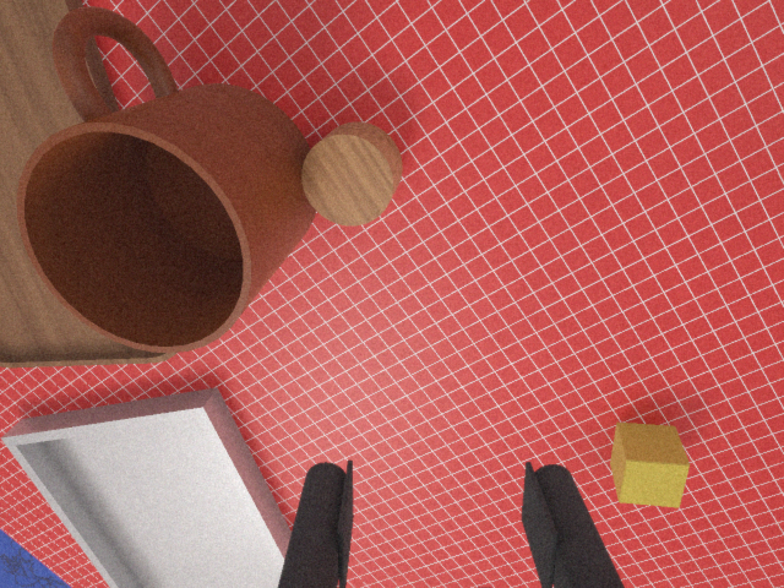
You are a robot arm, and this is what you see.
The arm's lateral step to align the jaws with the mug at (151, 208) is 13.4 centimetres to the left.
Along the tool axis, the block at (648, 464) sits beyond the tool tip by 13.4 centimetres.
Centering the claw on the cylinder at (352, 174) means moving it 3.0 centimetres to the left and 5.9 centimetres up.
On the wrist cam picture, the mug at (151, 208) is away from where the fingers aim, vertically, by 3.8 centimetres up.
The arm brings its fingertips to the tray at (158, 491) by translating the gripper 17.6 centimetres to the left, 16.8 centimetres down and 22.5 centimetres forward.
